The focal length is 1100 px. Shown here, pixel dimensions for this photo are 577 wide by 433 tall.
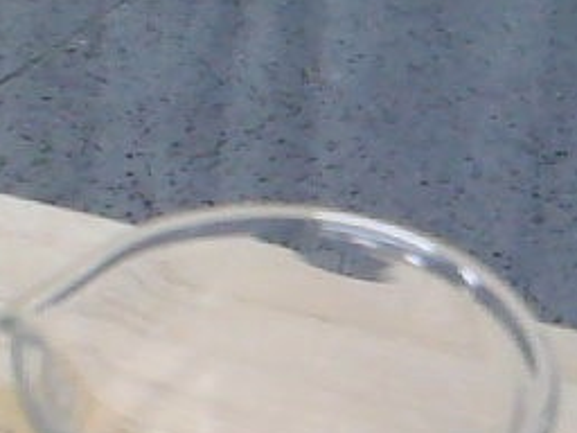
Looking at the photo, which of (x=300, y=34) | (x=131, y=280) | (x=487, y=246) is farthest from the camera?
(x=300, y=34)

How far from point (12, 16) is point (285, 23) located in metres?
0.095

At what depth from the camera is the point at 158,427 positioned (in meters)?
0.174

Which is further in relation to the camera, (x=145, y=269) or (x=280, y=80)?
(x=280, y=80)

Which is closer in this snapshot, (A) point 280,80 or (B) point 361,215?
(B) point 361,215

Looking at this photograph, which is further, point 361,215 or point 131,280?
point 361,215

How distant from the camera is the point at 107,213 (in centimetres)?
27.1

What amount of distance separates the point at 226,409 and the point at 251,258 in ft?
0.161

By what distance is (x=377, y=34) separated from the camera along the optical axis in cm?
39.2

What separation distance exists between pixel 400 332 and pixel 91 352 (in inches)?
2.21

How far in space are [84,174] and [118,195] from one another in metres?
0.014

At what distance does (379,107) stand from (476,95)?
0.113 ft

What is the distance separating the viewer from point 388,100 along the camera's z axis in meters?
0.342

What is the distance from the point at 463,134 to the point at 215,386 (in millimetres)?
162

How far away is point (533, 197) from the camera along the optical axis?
29.1 centimetres

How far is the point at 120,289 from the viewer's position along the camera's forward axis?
0.208 metres

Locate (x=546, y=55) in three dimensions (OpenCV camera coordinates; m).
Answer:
(0.088, -0.055, 0.384)

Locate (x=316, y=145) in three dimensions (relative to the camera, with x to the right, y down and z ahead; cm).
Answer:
(0.8, -2.0, 31.2)

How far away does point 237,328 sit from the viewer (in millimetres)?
200

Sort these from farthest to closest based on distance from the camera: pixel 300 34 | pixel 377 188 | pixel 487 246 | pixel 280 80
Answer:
pixel 300 34, pixel 280 80, pixel 377 188, pixel 487 246

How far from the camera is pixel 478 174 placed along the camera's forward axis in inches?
11.86

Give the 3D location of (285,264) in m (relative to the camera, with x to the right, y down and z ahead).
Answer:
(-0.001, 0.010, 0.220)

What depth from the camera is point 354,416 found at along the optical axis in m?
0.180
